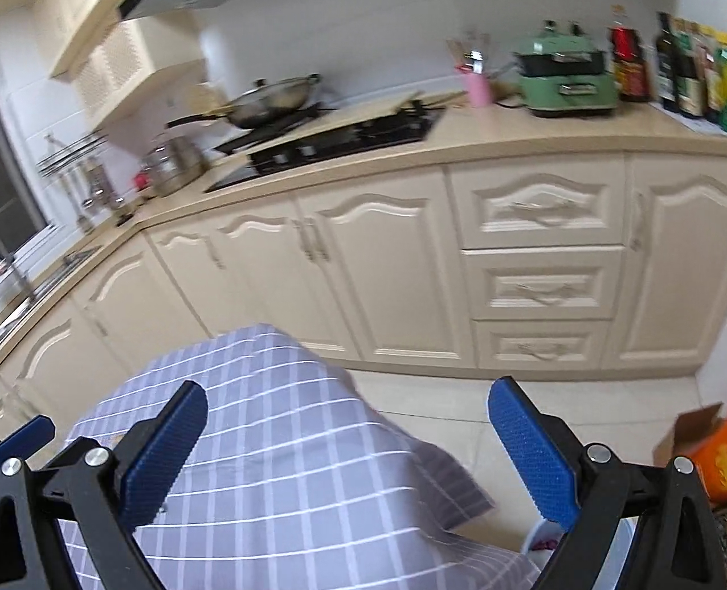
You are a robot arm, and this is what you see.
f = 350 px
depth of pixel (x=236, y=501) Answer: 27.7 centimetres
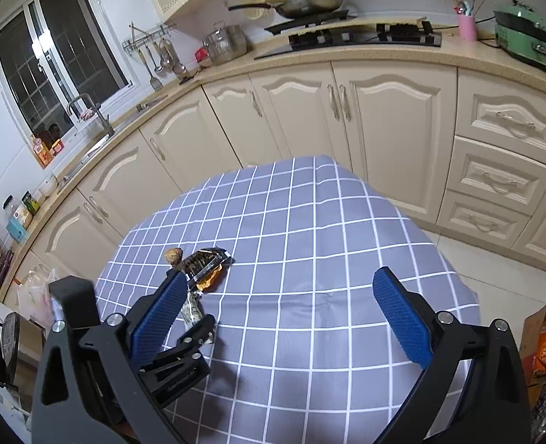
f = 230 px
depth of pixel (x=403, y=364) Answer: 13.9 centimetres
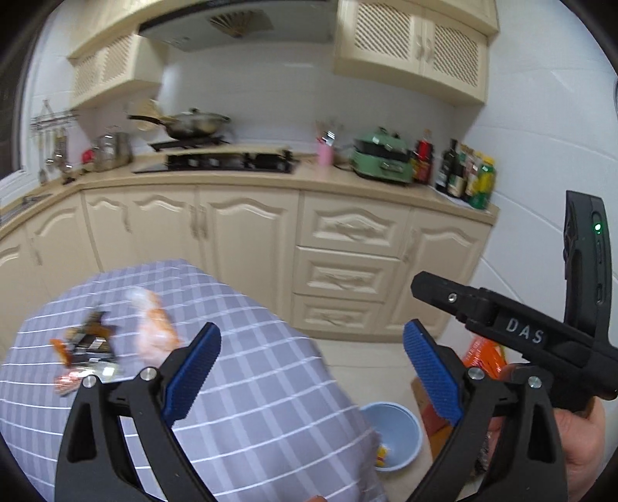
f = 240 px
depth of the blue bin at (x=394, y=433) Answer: 64.5 centimetres
